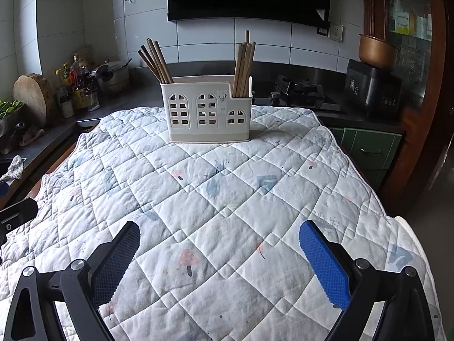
Set the gripper width for the white utensil caddy: how wide is it?
=> approx. 18.9cm
Roughly how far is the white utensil caddy near (203, 113) from the quilted cloth near (219, 285) in the actual scene?
=> approx. 34.4cm
How far back from the lens is the quilted cloth?
=> approx. 20.4cm
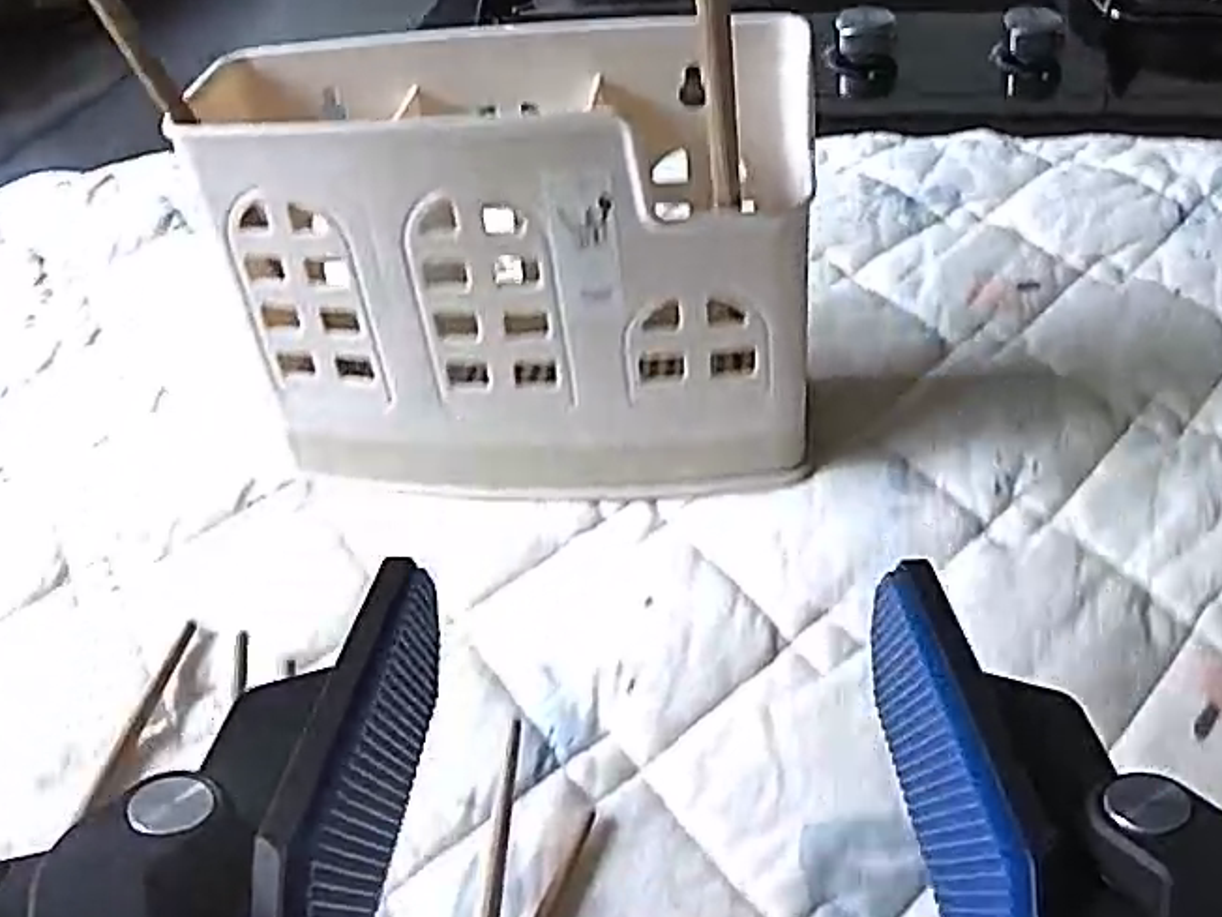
Set the gripper width for the white utensil holder: how wide is it?
=> approx. 18.4cm
Roughly how far is the stove near (1112, 10) from the white utensil holder near (476, 265) in the actual scene?
=> approx. 59.5cm
How far back from the lens is the white utensil holder?
=> approx. 34.2cm
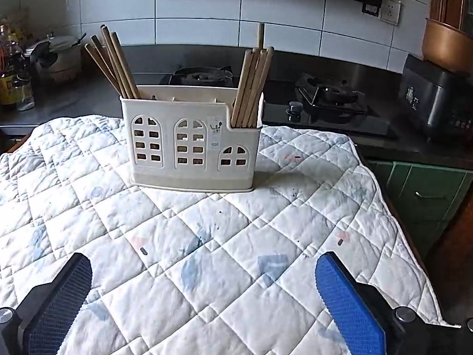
Roughly how far is the white utensil caddy near (182, 141) from the quilted cloth near (203, 349) in the actual scene?
=> approx. 26.7cm
How far back from the lens is the quilted cloth?
=> approx. 23.9cm
